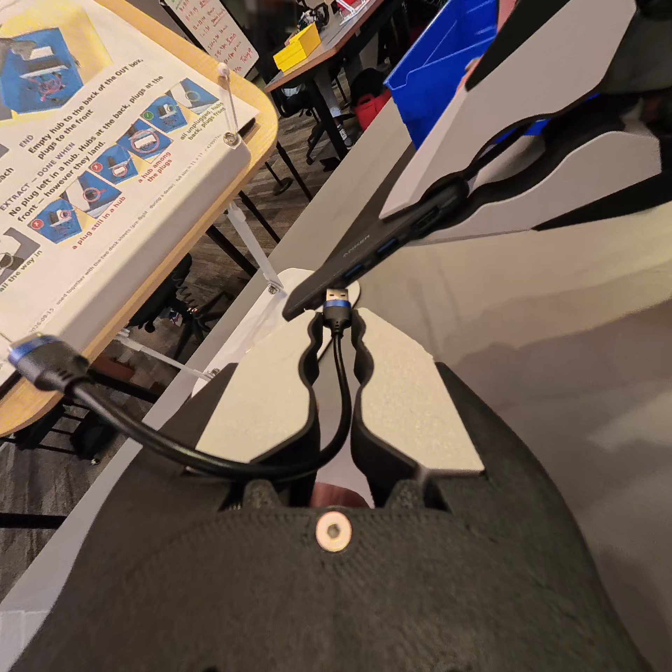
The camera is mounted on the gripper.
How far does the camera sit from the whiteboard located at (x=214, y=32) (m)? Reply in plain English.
The distance between the lens and the whiteboard located at (x=214, y=32) is 1.135 m.

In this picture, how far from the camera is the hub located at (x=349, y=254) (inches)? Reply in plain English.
The estimated depth of the hub located at (x=349, y=254) from the camera is 6.2 in.

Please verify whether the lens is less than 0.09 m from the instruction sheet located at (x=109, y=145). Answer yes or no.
no

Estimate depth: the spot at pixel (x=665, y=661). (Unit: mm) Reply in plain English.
In this image, the depth of the spot at pixel (x=665, y=661) is roughly 116 mm.

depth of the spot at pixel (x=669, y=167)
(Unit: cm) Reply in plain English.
Relative to the camera, the spot at pixel (x=669, y=167) sits at a depth of 10.0 cm.

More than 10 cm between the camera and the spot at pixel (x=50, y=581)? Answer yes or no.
yes

